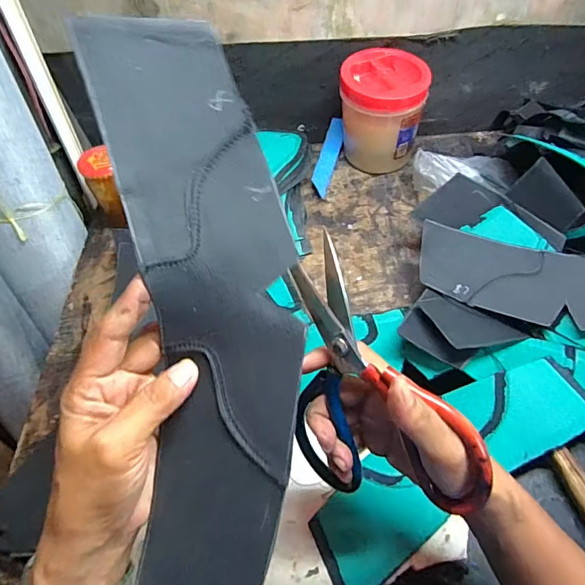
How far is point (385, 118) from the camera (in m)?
0.587
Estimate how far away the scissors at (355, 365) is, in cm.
28.9
